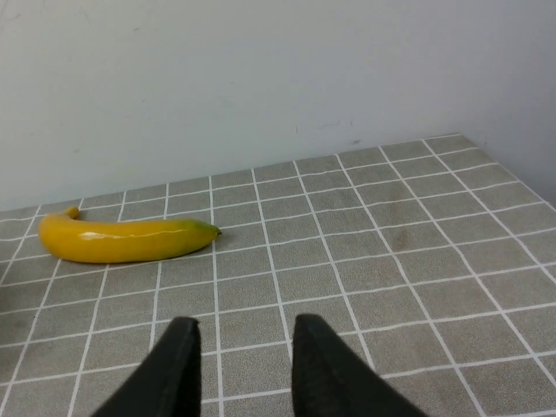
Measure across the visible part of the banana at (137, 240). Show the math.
Real size ≈ 15.5 cm
Opposite edges: (38, 230), (201, 247)
Size in pixels = √((201 − 38)² + (247 − 230)²) = 164 px
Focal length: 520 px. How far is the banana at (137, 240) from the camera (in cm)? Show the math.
Distance = focal length × real size ÷ size in pixels = 520 × 15.5 ÷ 164 = 49.1 cm
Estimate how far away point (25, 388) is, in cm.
35.7
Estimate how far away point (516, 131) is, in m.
0.58
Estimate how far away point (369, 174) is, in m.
0.54
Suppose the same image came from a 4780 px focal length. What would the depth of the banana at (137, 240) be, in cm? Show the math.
Distance = focal length × real size ÷ size in pixels = 4780 × 15.5 ÷ 164 = 451.8 cm
